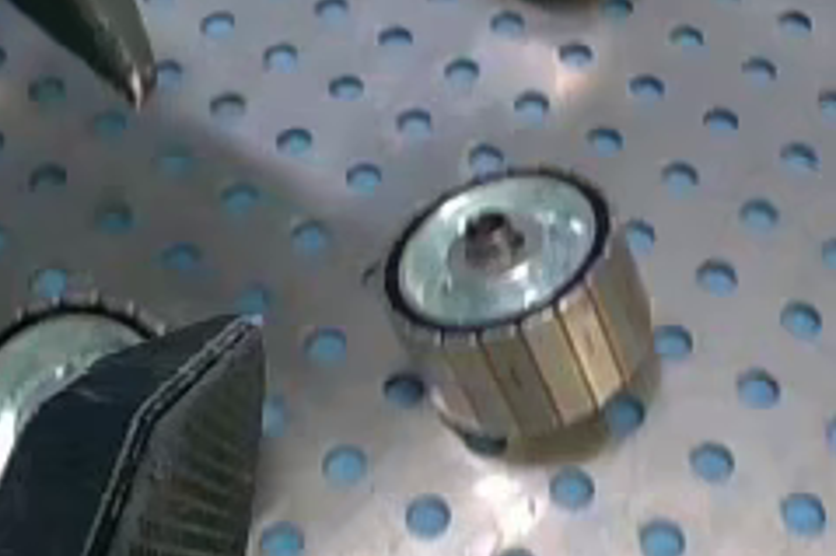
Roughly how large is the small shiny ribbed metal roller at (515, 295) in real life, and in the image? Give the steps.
Physical size ≈ 3.9 cm
Edge pixels: (462, 187), (579, 422)
Size in the image = √((579 − 462)² + (422 − 187)²) = 263 px
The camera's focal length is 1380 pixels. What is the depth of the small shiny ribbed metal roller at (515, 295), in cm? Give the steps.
Distance from the camera = focal length × physical size / size in the image = 1380 × 3.9 / 263 = 20.5 cm
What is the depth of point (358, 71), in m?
0.250
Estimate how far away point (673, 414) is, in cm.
20.7
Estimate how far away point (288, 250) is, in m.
0.225
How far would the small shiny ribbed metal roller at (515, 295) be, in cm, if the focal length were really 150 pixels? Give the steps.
Distance from the camera = focal length × physical size / size in the image = 150 × 3.9 / 263 = 2.2 cm
